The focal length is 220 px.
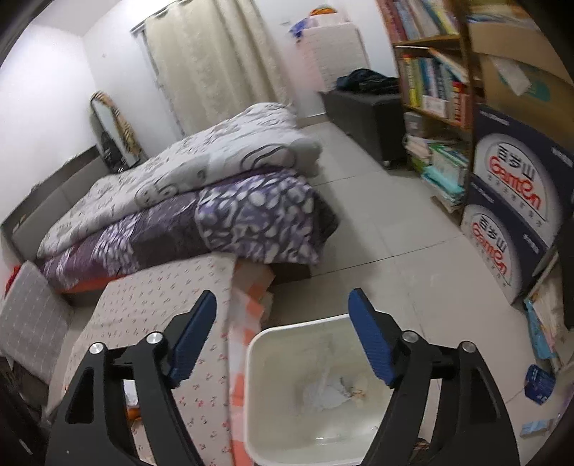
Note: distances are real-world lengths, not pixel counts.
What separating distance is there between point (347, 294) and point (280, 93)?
218.3 cm

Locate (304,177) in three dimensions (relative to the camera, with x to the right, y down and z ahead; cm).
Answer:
(6.1, -16.8, 60.2)

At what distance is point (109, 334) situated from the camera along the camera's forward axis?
0.397 metres

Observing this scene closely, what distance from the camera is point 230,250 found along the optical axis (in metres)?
0.554

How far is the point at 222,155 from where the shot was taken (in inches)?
23.42

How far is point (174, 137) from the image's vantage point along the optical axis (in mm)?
2343

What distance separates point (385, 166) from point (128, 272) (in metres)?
1.301

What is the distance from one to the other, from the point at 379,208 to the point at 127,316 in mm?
979

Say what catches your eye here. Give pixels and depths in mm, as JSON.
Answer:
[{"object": "white bin", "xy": [273, 341], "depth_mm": 332}]

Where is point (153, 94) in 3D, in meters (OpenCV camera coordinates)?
(-1.582, -1.747, 1.941)

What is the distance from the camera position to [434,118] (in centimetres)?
71.2

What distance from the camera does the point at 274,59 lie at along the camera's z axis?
174.7 centimetres

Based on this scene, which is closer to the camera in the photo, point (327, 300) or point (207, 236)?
point (207, 236)

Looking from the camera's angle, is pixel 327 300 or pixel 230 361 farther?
pixel 327 300

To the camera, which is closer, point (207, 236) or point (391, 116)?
point (207, 236)

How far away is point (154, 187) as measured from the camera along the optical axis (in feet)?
2.126

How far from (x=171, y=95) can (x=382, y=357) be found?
2.868m

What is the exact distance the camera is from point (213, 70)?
1.814 meters
